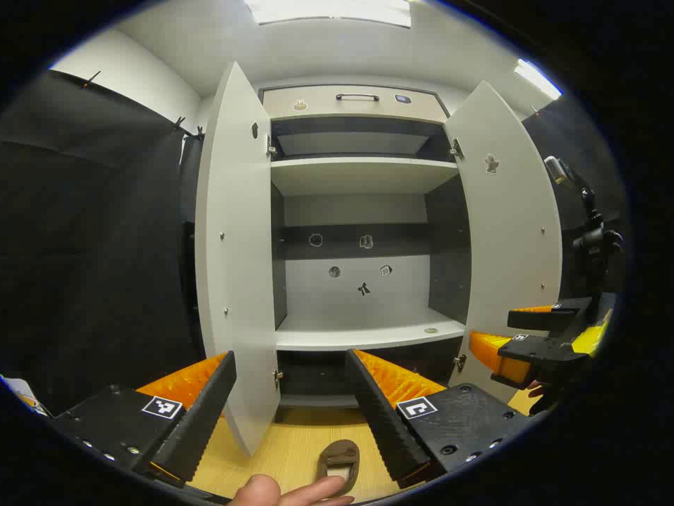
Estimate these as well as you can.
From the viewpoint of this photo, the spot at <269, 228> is 16.1 in away.
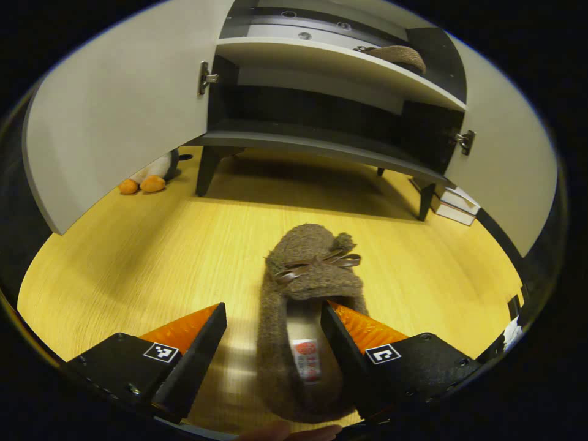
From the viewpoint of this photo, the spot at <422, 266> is 10.7 in away.
